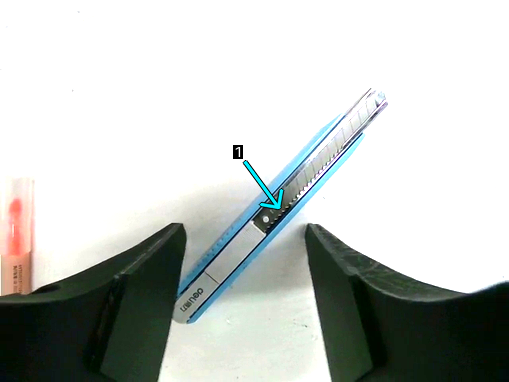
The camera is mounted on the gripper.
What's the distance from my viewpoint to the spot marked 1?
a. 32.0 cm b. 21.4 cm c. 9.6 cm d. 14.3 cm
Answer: d.
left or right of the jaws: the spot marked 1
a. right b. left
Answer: a.
